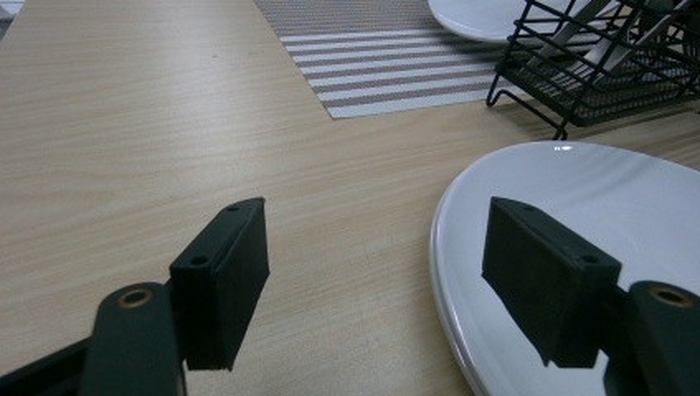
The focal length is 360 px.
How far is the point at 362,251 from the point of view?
168 millimetres

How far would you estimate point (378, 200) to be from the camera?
7.62 inches

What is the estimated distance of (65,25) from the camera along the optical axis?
318mm

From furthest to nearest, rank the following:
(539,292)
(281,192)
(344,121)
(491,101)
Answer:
(491,101) → (344,121) → (281,192) → (539,292)

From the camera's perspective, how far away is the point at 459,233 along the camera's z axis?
0.520 feet

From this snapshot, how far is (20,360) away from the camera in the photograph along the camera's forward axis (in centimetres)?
12.1

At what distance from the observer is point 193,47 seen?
0.31 metres

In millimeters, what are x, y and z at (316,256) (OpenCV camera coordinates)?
(-15, 26, 163)

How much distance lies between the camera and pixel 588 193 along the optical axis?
0.20m

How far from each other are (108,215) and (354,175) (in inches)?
4.92

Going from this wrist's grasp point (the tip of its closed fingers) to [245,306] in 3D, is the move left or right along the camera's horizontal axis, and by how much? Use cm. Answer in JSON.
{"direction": "left", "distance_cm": 3.4}

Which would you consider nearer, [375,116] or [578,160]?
[578,160]

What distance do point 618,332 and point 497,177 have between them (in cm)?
13.3

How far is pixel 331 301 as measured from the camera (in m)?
0.15

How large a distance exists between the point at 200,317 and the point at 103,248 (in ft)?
0.39

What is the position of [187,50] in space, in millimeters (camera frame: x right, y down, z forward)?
(-138, -127, 305)

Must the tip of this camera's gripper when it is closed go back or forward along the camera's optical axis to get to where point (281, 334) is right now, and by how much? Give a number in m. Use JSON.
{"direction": "forward", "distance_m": 0.023}

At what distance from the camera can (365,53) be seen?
33.2 centimetres

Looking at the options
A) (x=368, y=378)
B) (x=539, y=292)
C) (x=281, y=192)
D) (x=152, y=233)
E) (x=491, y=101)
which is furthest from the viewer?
(x=491, y=101)

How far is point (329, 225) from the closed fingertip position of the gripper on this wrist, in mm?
67

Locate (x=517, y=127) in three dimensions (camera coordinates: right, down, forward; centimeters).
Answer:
(12.4, -5.2, 26.2)

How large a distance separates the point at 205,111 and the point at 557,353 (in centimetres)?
23.5

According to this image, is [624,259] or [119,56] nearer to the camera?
[624,259]

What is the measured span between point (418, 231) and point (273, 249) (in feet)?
0.23

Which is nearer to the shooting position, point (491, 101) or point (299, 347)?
point (299, 347)

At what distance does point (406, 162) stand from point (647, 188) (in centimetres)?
13.4

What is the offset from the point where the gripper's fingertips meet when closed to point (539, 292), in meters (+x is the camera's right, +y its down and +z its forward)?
(0.031, 0.013, -0.037)
